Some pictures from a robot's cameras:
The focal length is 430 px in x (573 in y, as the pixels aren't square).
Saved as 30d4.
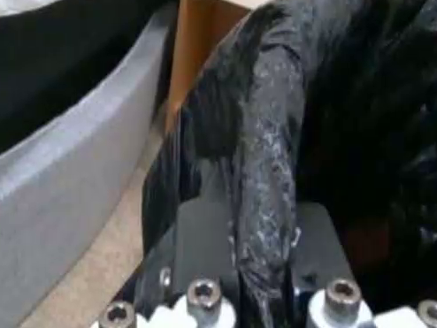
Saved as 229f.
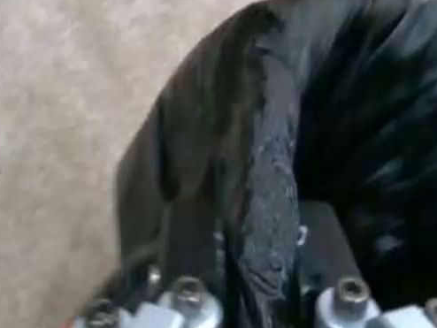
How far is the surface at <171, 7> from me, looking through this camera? About 23.7 inches.
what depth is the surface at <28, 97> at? That's 16.3 inches.
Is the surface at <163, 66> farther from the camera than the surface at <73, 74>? Yes
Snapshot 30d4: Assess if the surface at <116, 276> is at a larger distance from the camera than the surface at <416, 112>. Yes
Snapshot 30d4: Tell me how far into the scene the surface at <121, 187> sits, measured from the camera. 32.2 inches from the camera.
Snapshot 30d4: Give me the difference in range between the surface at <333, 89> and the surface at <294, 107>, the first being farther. About 2.4 inches further away.
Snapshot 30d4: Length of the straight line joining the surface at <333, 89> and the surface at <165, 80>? Close to 34.9 inches.
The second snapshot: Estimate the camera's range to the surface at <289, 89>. That's 4.5 inches.
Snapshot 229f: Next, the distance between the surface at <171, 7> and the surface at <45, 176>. Straight line: 11.3 inches.
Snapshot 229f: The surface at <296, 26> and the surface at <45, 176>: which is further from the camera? The surface at <45, 176> is deeper.
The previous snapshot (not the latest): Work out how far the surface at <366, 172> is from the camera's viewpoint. Its depth is about 8.2 inches.
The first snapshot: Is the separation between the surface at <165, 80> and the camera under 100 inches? Yes
